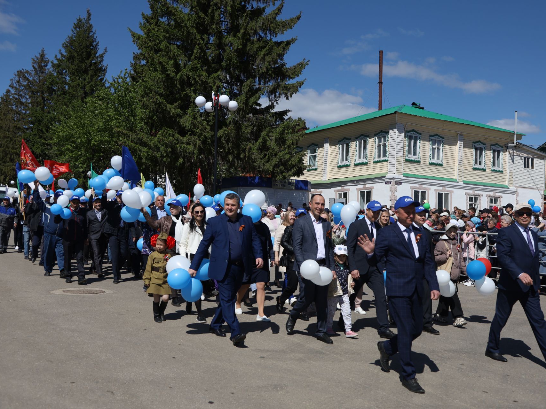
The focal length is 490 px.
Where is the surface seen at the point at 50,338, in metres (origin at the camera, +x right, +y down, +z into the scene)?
(-2.90, 1.75, 6.39)

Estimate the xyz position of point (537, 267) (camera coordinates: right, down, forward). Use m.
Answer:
(3.30, 0.79, 6.01)

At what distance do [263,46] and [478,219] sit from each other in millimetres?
16941

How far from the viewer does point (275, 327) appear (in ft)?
25.1

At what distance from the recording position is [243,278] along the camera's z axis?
7.01 m

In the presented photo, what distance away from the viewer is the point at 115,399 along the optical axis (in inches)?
173

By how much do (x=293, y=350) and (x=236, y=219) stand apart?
1.96 meters

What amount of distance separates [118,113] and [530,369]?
3381cm

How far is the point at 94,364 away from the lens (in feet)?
17.7

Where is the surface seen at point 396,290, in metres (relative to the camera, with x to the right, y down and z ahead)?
(1.31, 0.91, 5.11)

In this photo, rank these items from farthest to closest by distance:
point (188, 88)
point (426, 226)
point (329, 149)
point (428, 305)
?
point (329, 149)
point (188, 88)
point (426, 226)
point (428, 305)

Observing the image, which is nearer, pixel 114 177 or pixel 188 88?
pixel 114 177

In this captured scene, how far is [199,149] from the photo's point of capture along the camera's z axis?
26448mm

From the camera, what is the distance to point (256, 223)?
770cm

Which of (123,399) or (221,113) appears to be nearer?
(123,399)

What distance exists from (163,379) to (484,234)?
1097 centimetres

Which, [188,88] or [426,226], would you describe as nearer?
[426,226]

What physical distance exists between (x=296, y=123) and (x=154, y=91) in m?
7.99

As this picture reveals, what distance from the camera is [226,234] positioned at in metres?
6.75

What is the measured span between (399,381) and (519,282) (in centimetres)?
201

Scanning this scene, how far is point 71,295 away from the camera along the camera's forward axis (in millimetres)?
9702

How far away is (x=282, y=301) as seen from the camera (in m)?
8.88

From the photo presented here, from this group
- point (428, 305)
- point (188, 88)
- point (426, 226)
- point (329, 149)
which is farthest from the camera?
point (329, 149)
